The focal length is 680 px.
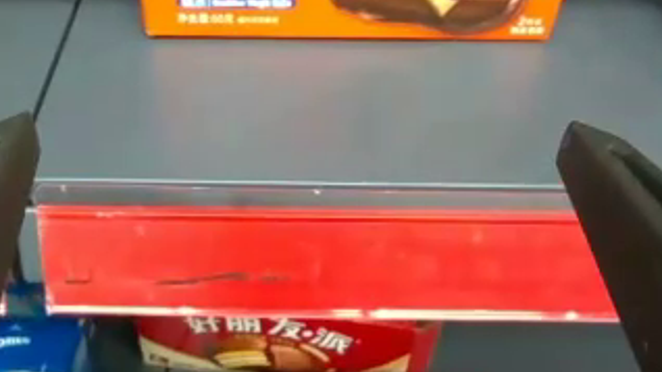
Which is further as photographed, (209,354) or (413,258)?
(209,354)

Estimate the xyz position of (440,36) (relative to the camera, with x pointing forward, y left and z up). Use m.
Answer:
(0.296, -0.046, 0.065)

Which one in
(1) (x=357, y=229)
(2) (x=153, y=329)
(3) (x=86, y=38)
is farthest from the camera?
(2) (x=153, y=329)

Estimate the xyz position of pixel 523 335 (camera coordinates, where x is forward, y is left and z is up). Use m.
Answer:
(0.668, -0.177, -0.140)

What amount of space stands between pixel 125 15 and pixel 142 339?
0.372m

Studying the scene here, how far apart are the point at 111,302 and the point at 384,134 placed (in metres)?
0.118

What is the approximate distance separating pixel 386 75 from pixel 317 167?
2.40 inches

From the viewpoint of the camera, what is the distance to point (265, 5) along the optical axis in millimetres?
280

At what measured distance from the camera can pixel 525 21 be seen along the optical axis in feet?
0.965

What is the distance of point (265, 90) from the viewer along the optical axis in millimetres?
270

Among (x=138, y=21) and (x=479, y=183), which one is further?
(x=138, y=21)

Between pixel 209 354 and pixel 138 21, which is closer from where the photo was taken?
pixel 138 21

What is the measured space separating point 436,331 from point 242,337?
160mm

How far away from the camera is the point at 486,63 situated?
0.952 feet

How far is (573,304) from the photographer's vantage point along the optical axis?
25.3 centimetres

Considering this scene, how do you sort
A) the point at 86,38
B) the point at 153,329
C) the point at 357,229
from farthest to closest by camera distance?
the point at 153,329, the point at 86,38, the point at 357,229

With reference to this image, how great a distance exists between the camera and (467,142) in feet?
0.839

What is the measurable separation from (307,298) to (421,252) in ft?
0.143

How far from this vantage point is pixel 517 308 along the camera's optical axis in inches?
9.96

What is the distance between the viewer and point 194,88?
10.56 inches

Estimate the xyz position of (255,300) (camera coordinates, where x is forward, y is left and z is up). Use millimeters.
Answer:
(245, 28, -41)

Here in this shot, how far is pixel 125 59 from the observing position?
10.99 inches
